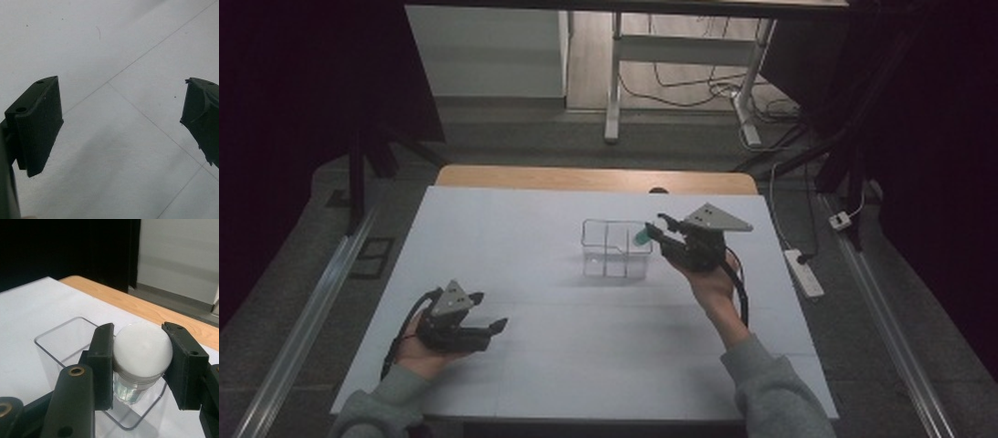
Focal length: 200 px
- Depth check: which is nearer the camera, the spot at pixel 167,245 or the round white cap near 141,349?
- The round white cap near 141,349.
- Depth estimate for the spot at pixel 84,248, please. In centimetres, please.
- Depth: 131.2 cm.
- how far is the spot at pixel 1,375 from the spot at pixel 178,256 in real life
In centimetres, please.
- Around 159.2 cm, point to point.
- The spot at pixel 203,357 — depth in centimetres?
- The spot at pixel 203,357 sits about 7.2 cm away.
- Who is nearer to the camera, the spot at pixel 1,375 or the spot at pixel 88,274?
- The nearer one is the spot at pixel 1,375.
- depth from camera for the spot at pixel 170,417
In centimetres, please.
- The camera is 23.2 cm from the spot at pixel 170,417.
